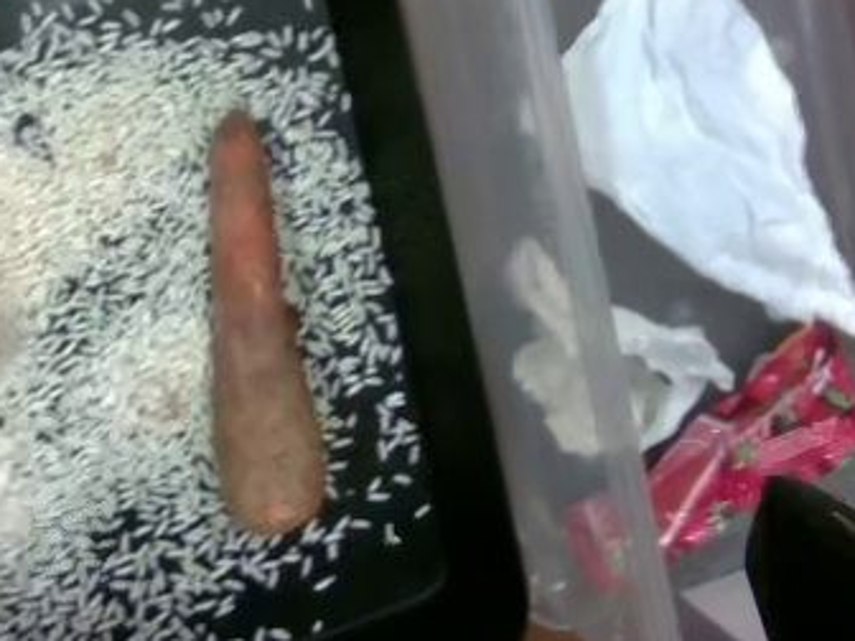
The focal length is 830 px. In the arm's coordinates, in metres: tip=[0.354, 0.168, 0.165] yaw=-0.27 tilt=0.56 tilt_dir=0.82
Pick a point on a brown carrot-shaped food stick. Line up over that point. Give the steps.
Brown carrot-shaped food stick: at (265, 426)
Going straight down, the gripper lands at: (198, 353)
Gap right in the image ~ 0.016 m
Gap up in the image ~ -0.018 m
Image right, in the arm's axes = (cos(yaw), sin(yaw)) = (cos(-0.27), sin(-0.27)) = (0.964, -0.267)
Image up, in the arm's axes = (-sin(yaw), cos(yaw)) = (0.267, 0.964)
Move = gap right * image right + gap up * image up = 0.016 * (0.964, -0.267) + (-0.018) * (0.267, 0.964) = (0.011, -0.022) m
Target = tip + move = (0.354, 0.168) + (0.011, -0.022) = (0.365, 0.146) m
Distance to move = sqrt(0.011**2 + (-0.022)**2) = 0.025 m
Lined up already (within 0.02 m)? 0.025 >= 0.02, so no
